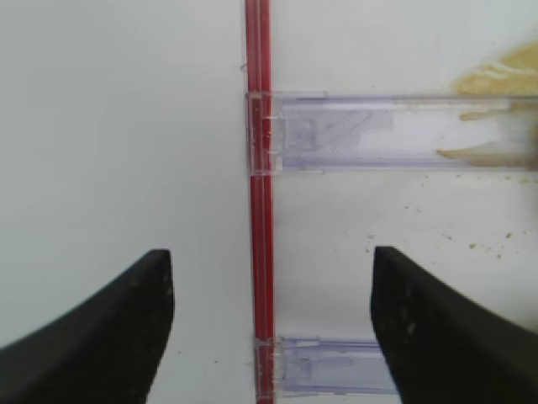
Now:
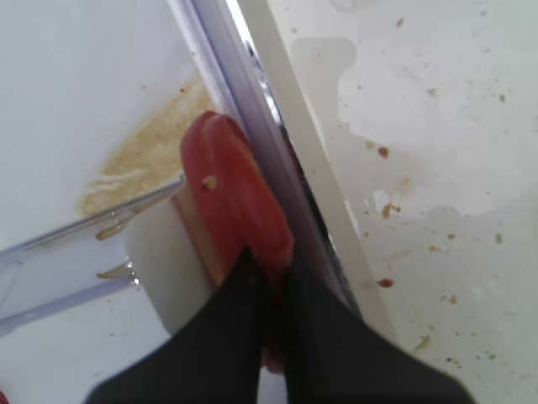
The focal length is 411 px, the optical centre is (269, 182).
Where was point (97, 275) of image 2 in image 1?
[437, 151]
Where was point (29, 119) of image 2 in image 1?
out of view
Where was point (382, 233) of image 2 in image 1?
out of view
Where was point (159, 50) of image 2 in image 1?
out of view
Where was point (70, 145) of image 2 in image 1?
[489, 25]
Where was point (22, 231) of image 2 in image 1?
[392, 88]
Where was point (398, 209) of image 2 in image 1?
out of view
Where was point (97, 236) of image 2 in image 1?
[461, 115]
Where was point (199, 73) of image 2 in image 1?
out of view
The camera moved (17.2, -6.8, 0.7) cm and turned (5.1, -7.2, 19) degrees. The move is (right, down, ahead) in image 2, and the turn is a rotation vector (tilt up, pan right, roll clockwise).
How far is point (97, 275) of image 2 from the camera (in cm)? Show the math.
In image 1: (437, 151)
Lens distortion: small
Corrected for the turn = (437, 151) rotated by (-5.1, 7.2, -19) degrees = (483, 122)
Shift in x = 483 − 97 = 386 px
Pixels from centre = 483 − 269 = 214 px
Depth = (focal length × move right − pixels from centre × move ahead) ÷ shift = (411 × 17.2 − 214 × 0.7) ÷ 386 = (7069.2 − 149.8) ÷ 386 = 6919.4 ÷ 386 = 17.9 cm
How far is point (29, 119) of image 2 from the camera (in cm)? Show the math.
In image 1: out of view, so can't triangulate
Estimated depth ≈ 16.5 cm
